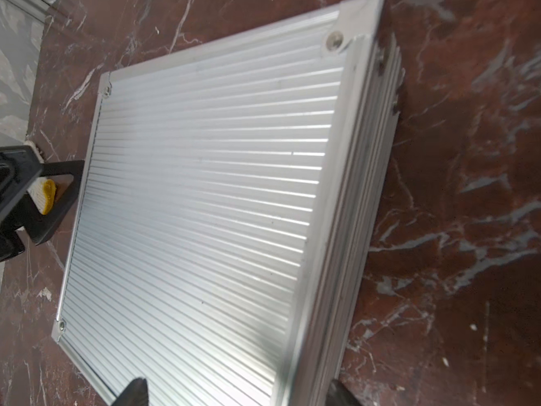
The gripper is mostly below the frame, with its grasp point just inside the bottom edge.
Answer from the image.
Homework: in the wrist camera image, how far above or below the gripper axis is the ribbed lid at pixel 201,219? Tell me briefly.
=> Shift 3.2 centimetres up to line up.
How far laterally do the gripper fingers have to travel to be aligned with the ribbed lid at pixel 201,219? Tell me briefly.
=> Just about 1.7 centimetres left.
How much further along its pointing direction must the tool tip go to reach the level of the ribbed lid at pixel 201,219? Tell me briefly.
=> 6.3 centimetres from the fingertips.
